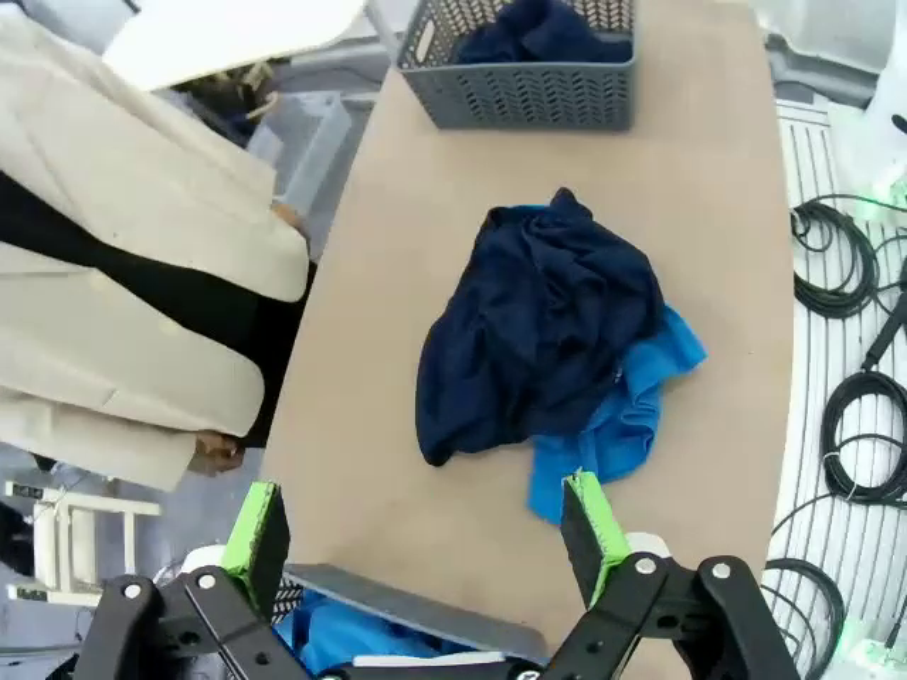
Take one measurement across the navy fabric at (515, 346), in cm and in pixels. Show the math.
True span ≈ 28.9 cm
Opposite edges: (428, 461), (605, 230)
Span in the image = √((605 - 428)² + (461 - 230)²) = 291 px
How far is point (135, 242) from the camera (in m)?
0.548
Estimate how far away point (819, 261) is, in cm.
60.1
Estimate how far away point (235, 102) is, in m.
2.024
